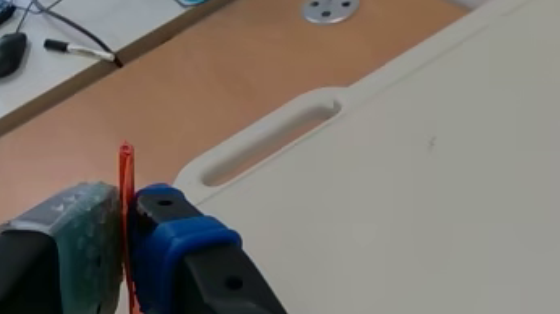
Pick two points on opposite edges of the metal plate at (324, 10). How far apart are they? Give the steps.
Real span ≈ 7.2 cm
Edge pixels: (303, 7), (358, 7)
Span in pixels = 358 − 303 = 55 px
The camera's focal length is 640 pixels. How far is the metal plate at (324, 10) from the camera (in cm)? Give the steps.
Depth = focal length × real span ÷ span in pixels = 640 × 7.2 ÷ 55 = 83.8 cm
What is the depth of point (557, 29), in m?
0.39
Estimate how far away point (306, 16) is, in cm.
83.8
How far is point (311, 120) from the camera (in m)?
0.42
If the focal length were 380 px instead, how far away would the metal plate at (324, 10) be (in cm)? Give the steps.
Depth = focal length × real span ÷ span in pixels = 380 × 7.2 ÷ 55 = 49.7 cm
